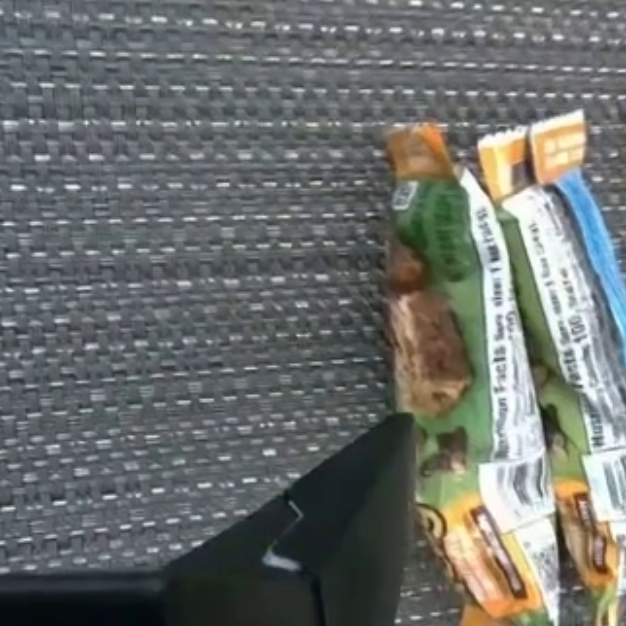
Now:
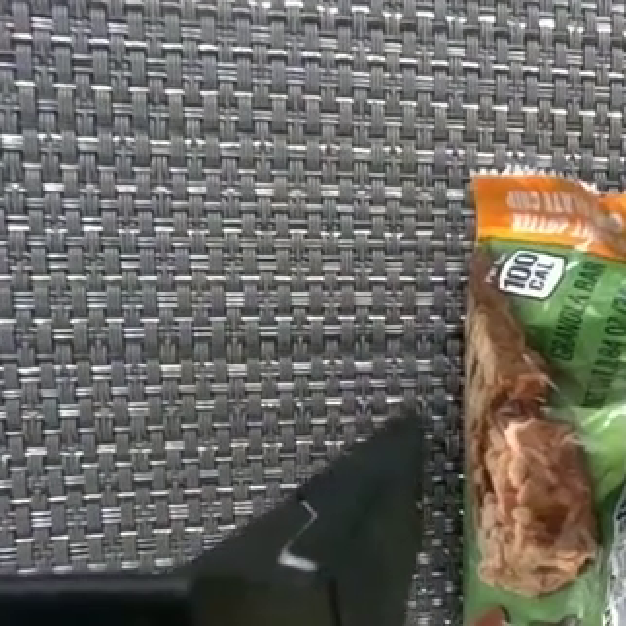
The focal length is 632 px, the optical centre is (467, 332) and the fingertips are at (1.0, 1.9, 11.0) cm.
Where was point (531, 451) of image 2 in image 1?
[419, 314]
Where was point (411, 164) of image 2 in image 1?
[347, 133]
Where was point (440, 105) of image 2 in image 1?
[366, 92]
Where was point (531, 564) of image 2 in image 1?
[429, 393]
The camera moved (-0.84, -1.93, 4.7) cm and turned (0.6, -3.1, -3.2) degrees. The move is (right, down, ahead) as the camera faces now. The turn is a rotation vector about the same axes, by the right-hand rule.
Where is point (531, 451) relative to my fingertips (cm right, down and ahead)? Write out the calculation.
Match in image 1: (419, 314)
Lens distortion: small
Corrected for the turn = (419, 314) rotated by (-0.6, 3.1, 3.2) degrees = (454, 319)
Disparity in y = 319 - 451 = -132 px
Pixels from centre = 319 - 332 = -13 px
Depth = (focal length * move down - pixels from centre * move ahead) / disparity = (632 * (-1.93) - (-13) * 4.7) / (-132) = (-1219.76 - (-61.1)) / (-132) = -1158.66 / (-132) = 8.8 cm
Right of the camera = (x - centre x) * depth / focal length = (531 - 467) * 8.8 / 632 = 0.9 cm
Down from the camera = (y - centre y) * depth / focal length = (451 - 332) * 8.8 / 632 = 1.7 cm
Offset = (right, down, depth) - fingertips = (0.9, 1.7, 8.8) - (1.0, 1.9, 11.0) = (-0.1, -0.2, -2.2) cm
Is that point where the fingertips would close? yes
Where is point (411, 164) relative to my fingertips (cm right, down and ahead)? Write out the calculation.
Match in image 1: (347, 133)
Lens distortion: small
Corrected for the turn = (347, 133) rotated by (-0.6, 3.1, 3.2) degrees = (393, 136)
Disparity in y = 136 - 164 = -28 px
Pixels from centre = 136 - 332 = -196 px
Depth = (focal length * move down - pixels from centre * move ahead) / disparity = (632 * (-1.93) - (-196) * 4.7) / (-28) = (-1219.76 - (-921.2)) / (-28) = -298.56 / (-28) = 10.7 cm
Right of the camera = (x - centre x) * depth / focal length = (411 - 467) * 10.7 / 632 = -0.9 cm
Down from the camera = (y - centre y) * depth / focal length = (164 - 332) * 10.7 / 632 = -2.8 cm
Offset = (right, down, depth) - fingertips = (-0.9, -2.8, 10.7) - (1.0, 1.9, 11.0) = (-1.9, -4.7, -0.3) cm
Is that point where the fingertips would close? no
